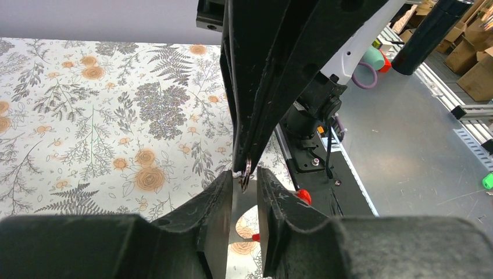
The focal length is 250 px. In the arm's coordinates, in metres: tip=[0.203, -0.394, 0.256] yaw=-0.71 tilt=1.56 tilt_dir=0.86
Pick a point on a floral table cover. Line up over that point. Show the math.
Floral table cover: at (117, 128)
Where the gripper would land: (216, 269)
Error right in the picture ≈ -0.194 m
Error up in the picture ≈ 0.215 m
Picture right, in the arm's axes = (cos(yaw), sin(yaw)) = (cos(-0.71), sin(-0.71)) = (0.758, -0.652)
Picture up, in the arm's axes = (-sin(yaw), cos(yaw)) = (0.652, 0.758)
Move = error right · picture right + error up · picture up = -0.194 · (0.758, -0.652) + 0.215 · (0.652, 0.758) = (-0.007, 0.289) m
Goal = tip + move = (0.203, -0.394) + (-0.007, 0.289) = (0.196, -0.105) m
Distance to move = √((-0.007)² + 0.289²) = 0.289 m
Lined up before moving (within 0.02 m)? 0.289 ≥ 0.02, so no
